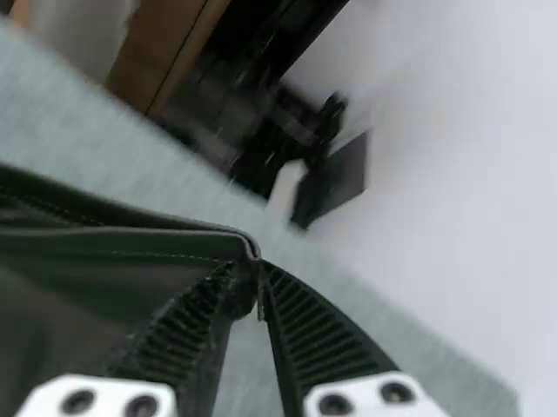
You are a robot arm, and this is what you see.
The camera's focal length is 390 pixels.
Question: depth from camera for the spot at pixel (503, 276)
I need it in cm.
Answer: 55.5

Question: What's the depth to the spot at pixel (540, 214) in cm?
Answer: 55.2

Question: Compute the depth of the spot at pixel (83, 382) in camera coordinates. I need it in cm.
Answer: 7.4

